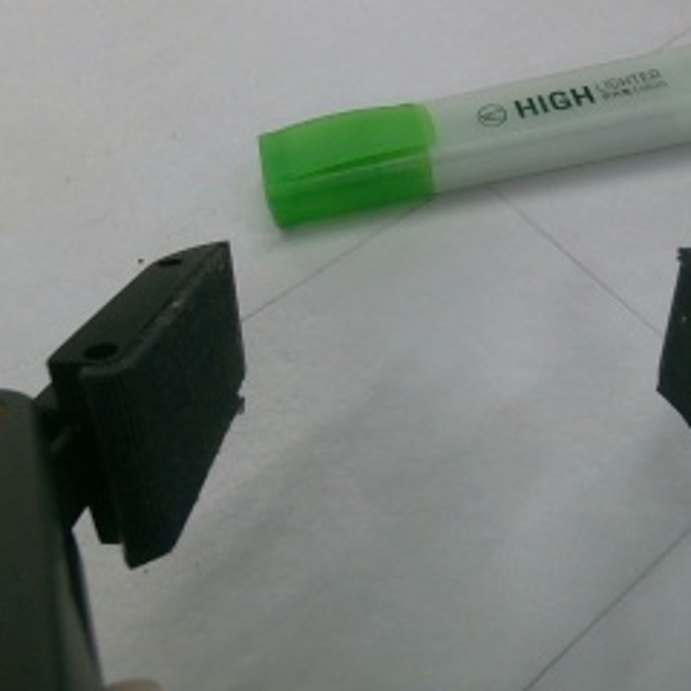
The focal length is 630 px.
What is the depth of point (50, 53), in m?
0.189
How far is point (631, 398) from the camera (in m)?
0.128
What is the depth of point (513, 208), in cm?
15.2
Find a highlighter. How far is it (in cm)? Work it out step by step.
Location: (375, 156)
Opposite edges: (498, 86), (516, 174)
Span in pixels = √((516 − 498)² + (174 − 86)²) = 90 px
Physical span ≈ 2.2 cm
Depth = focal length × physical span ÷ span in pixels = 630 × 2.2 ÷ 90 = 15.4 cm
